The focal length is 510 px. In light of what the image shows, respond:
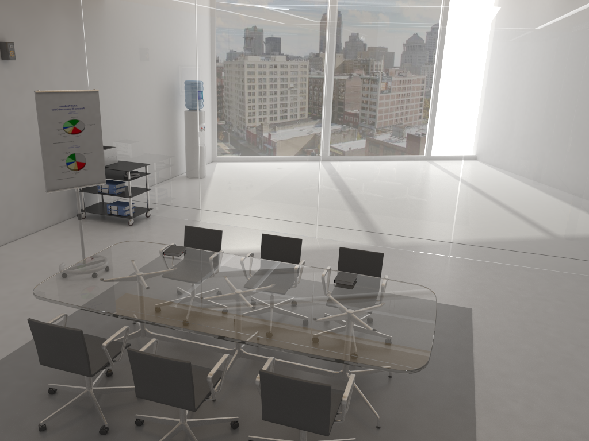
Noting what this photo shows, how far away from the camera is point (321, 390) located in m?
2.82

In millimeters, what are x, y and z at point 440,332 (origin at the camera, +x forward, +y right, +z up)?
(4960, 1418, -1093)

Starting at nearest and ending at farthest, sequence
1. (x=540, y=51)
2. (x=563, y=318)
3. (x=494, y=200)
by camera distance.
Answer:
(x=563, y=318)
(x=540, y=51)
(x=494, y=200)

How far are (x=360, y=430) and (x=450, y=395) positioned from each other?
2.89 ft

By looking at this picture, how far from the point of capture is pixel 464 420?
376 cm

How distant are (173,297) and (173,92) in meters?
4.42

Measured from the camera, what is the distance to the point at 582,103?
19.5 feet

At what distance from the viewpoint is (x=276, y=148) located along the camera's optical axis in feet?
23.7

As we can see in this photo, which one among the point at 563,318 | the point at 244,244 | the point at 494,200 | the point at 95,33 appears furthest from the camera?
the point at 95,33

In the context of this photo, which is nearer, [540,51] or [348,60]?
[540,51]

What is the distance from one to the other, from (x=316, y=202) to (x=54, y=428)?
457cm

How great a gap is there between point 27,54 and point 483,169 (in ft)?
20.1

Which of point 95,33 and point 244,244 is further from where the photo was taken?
point 95,33

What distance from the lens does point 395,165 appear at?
680 centimetres

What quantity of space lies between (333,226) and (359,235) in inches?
15.3

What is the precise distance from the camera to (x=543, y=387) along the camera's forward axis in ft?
13.7

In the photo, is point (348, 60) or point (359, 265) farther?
point (348, 60)

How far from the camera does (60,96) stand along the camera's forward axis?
5302mm

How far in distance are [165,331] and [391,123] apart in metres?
3.87

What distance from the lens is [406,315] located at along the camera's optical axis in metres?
3.76

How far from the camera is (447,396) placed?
4.02m

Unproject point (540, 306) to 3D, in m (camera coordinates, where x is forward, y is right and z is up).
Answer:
(5.58, 2.70, -0.95)

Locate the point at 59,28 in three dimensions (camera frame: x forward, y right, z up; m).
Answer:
(7.19, -3.31, 2.71)
